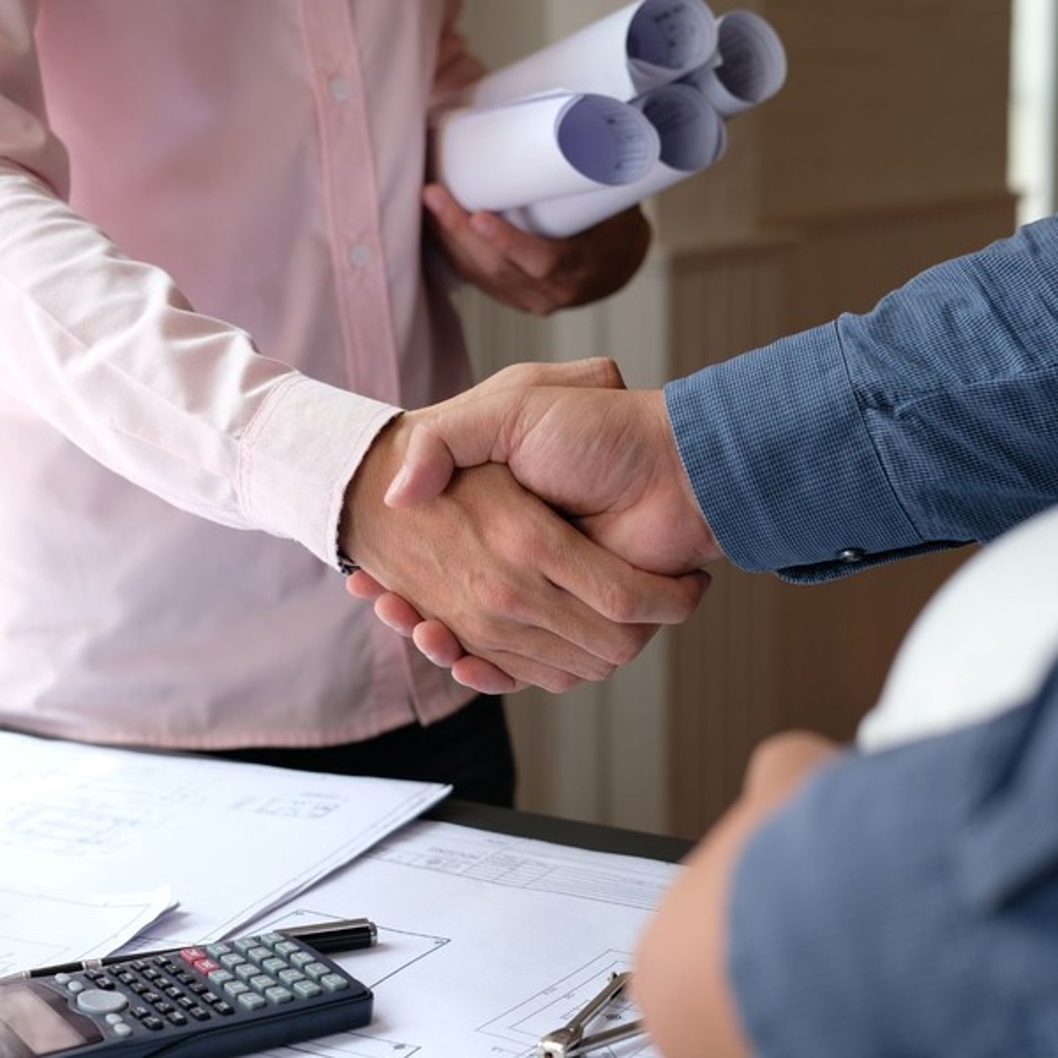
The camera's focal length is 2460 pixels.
Please tell me the depth of the dark trousers at pixel (422, 755) as seen from the camera.
A. 286 cm
B. 168 cm
=> B. 168 cm
Compared to the metal tool at pixel (581, 1021), how much farther from the lens is the shirt cuff at pixel (789, 461)?
A. 26 cm
B. 17 cm
=> A. 26 cm
Calculate the distance from the rolled blueprint at pixel (542, 149) to the metal tool at pixel (581, 1021).
A. 63 cm
B. 133 cm
=> A. 63 cm
depth from camera for point (884, 840)
A. 144 cm
B. 81 cm
=> B. 81 cm
